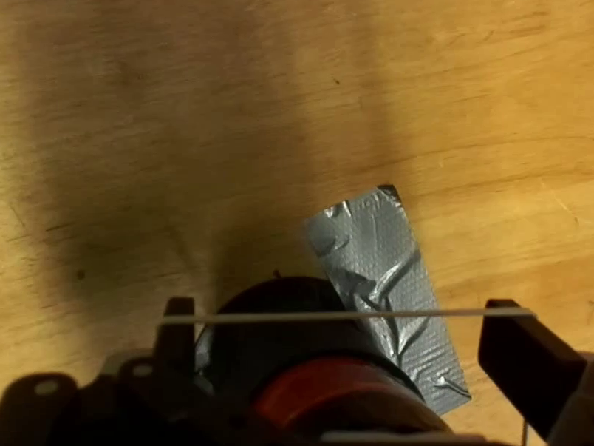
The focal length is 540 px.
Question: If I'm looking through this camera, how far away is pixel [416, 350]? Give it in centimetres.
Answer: Roughly 28.0 centimetres

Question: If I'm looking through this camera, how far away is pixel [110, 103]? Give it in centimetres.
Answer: Roughly 23.2 centimetres

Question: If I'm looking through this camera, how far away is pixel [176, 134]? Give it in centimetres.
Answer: Roughly 24.1 centimetres

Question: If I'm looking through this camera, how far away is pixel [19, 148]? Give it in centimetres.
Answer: Roughly 22.6 centimetres

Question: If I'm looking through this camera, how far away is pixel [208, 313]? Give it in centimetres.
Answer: Roughly 25.5 centimetres

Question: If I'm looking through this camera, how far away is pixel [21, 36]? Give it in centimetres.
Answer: Roughly 22.0 centimetres

